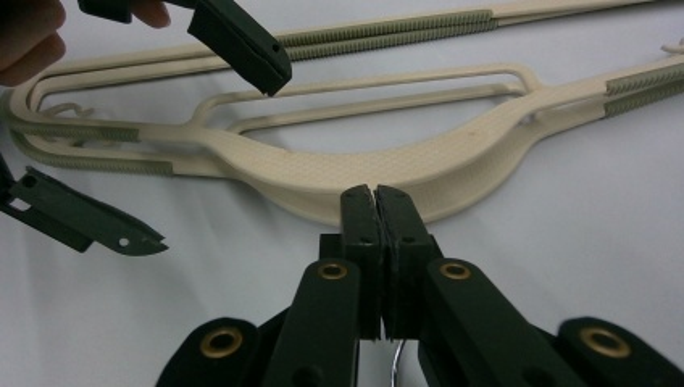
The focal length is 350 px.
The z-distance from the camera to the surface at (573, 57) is 0.18 m.
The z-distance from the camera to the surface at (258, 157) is 0.13 m.
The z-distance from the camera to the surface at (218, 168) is 0.16 m.
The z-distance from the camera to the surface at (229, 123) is 0.18 m.
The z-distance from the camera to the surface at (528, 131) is 0.15 m.
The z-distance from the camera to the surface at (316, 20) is 0.22 m.
